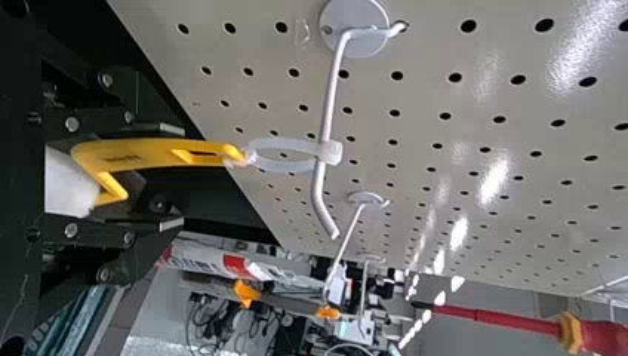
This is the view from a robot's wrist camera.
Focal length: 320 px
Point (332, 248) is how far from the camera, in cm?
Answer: ~44.9 cm
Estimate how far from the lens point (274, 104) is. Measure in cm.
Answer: ~21.2 cm
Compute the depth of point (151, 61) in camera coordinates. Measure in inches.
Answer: ~8.0 in
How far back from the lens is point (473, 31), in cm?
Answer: ~14.0 cm
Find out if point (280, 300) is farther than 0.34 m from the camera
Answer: yes
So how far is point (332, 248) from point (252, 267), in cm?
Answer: ~20.6 cm
